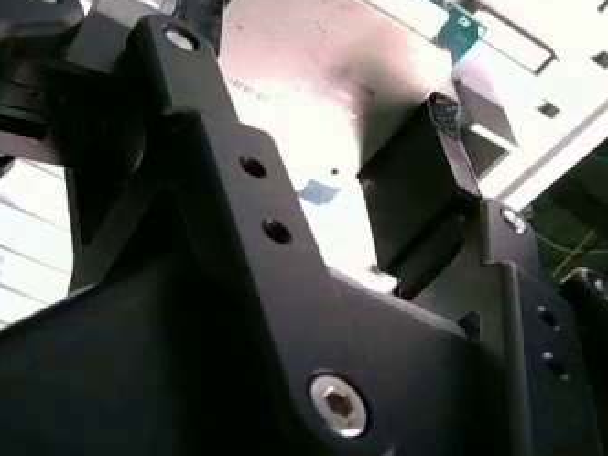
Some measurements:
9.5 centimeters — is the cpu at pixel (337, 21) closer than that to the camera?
Nope
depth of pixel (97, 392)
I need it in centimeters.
Maybe 6.6 centimeters.
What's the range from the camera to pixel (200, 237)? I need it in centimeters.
The camera is 8.5 centimeters from pixel (200, 237).
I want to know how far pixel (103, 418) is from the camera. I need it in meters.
Approximately 0.065 meters.
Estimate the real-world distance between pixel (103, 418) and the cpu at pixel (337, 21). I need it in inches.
About 4.0 inches, straight-line.
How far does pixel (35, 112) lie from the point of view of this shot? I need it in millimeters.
Estimated at 109 millimeters.
